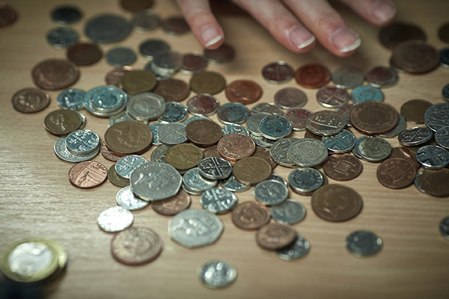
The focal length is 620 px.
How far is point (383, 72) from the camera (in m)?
0.384
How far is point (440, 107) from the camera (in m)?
0.355
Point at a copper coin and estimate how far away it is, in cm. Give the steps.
Location: (336, 202)
Edge pixels: (312, 201), (362, 205)
Size in pixels = sqrt((362 - 312)^2 + (205 - 201)^2) = 50 px
Real size ≈ 2.6 cm
Distance = focal length * real size / size in pixels = 620 * 2.6 / 50 = 32.2 cm
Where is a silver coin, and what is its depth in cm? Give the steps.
Location: (194, 228)
Edge pixels: (168, 229), (223, 226)
Size in pixels = sqrt((223 - 168)^2 + (229 - 226)^2) = 55 px
Real size ≈ 2.7 cm
Distance = focal length * real size / size in pixels = 620 * 2.7 / 55 = 30.4 cm
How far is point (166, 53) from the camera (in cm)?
40.1
